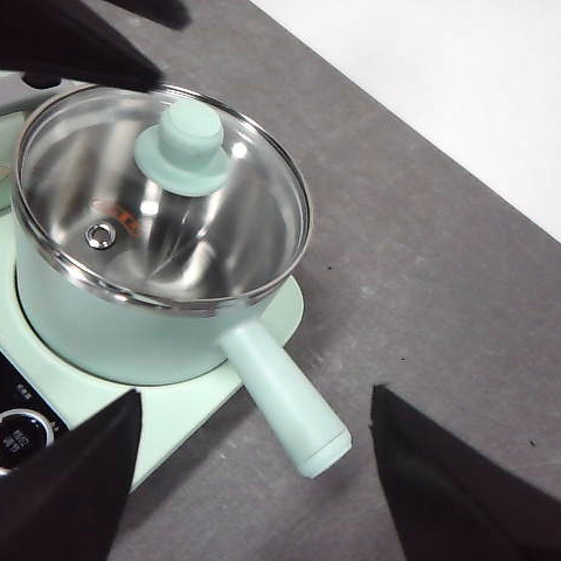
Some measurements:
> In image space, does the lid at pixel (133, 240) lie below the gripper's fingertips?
No.
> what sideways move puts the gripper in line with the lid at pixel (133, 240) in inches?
2.9 in left.
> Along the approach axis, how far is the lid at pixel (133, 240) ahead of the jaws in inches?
7.8 in.
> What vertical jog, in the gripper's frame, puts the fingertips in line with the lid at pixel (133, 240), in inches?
0.8 in down.
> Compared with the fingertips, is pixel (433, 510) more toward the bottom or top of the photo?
Bottom.
